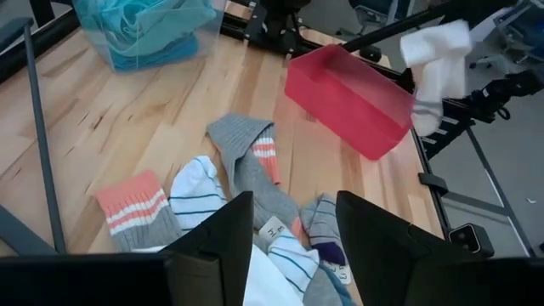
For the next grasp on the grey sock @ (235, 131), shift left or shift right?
I'd say left.
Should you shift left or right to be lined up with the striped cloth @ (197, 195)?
For the striped cloth @ (197, 195), it's left.
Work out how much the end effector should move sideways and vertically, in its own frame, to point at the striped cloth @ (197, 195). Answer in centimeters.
You'd move 10.8 centimeters left and 11.2 centimeters down.
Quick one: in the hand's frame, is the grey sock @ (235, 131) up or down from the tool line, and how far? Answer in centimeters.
You'd move 5.8 centimeters down.
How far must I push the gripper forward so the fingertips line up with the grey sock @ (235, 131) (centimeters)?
33.0 centimeters.
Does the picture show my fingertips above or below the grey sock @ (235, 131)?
In the picture, the fingertips are below the grey sock @ (235, 131).
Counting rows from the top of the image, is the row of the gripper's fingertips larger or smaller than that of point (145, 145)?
The row number is larger for the gripper's fingertips.
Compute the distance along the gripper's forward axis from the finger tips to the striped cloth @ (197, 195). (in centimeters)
Roughly 21.4 centimeters ahead of the tips.
